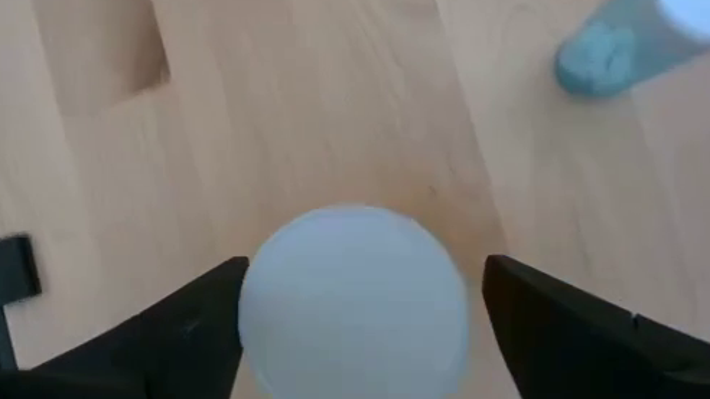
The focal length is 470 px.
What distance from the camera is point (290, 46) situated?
0.16 m

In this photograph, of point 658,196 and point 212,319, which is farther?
point 658,196

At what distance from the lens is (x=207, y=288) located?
0.275 ft

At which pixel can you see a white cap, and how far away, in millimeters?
[352, 320], 91 millimeters

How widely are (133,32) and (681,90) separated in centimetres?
18.2

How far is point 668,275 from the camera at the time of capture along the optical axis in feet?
0.48

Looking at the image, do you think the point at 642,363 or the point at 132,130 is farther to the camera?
the point at 132,130

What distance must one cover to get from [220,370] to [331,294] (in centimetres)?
2.5

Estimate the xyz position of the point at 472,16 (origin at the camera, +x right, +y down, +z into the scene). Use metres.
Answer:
(0.037, -0.059, 0.152)

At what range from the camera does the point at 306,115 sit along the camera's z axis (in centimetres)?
15.8

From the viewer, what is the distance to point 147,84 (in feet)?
0.54

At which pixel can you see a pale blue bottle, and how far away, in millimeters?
[631,39], 108 millimeters

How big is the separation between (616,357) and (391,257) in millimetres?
39

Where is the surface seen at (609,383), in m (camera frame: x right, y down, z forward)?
(0.036, 0.026, 0.069)

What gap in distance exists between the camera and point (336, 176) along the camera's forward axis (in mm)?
157

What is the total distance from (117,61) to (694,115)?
0.19 m

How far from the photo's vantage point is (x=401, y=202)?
0.16 meters

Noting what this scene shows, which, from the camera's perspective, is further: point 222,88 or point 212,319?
point 222,88

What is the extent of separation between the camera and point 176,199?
0.16 metres
